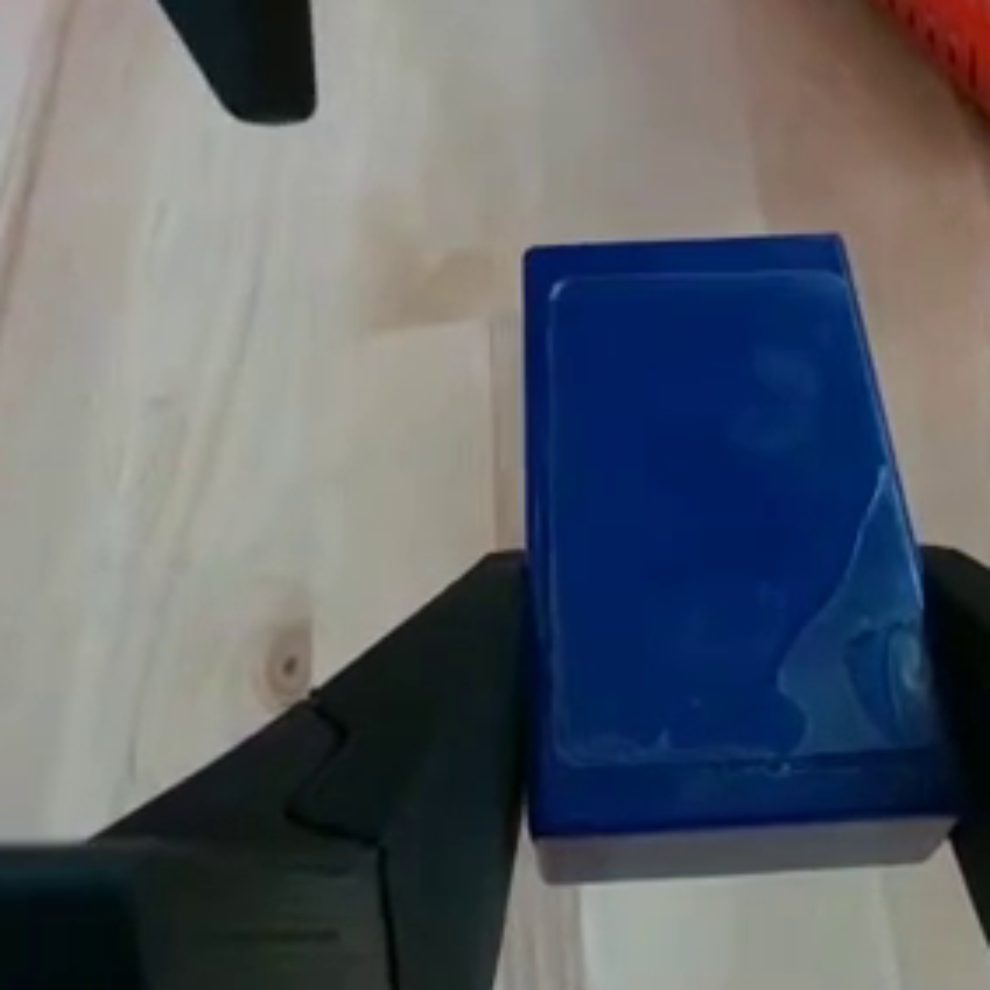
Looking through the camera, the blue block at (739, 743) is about 9.0 cm away.
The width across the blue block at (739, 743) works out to 3.3 cm.
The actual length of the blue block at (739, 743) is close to 6.0 cm.
